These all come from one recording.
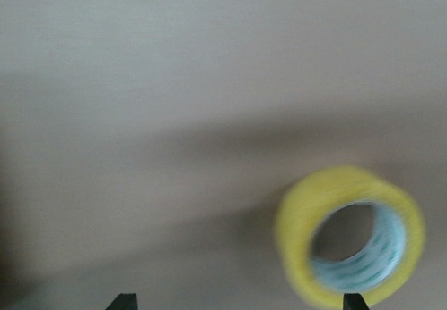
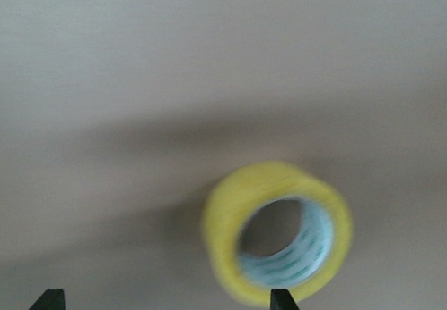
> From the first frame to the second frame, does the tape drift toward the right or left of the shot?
Left
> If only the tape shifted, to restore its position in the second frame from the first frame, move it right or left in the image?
Left
